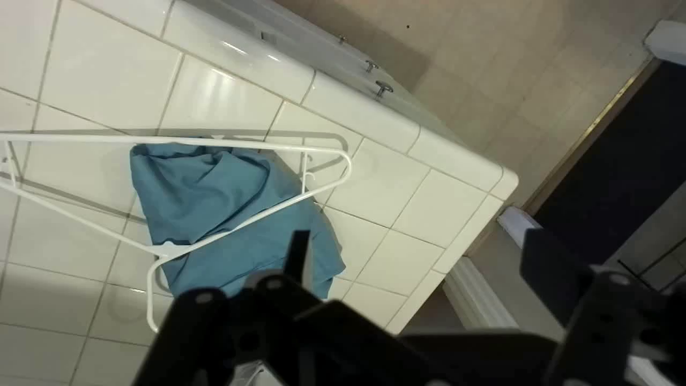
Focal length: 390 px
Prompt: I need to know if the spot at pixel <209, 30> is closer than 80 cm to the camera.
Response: yes

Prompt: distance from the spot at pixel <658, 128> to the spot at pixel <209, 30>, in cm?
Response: 211.5

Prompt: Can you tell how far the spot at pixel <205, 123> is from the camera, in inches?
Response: 17.8

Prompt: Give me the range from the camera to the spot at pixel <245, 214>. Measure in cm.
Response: 44.8

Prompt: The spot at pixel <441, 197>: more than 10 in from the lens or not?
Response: yes

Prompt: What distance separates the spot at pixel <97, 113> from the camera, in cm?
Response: 42.3

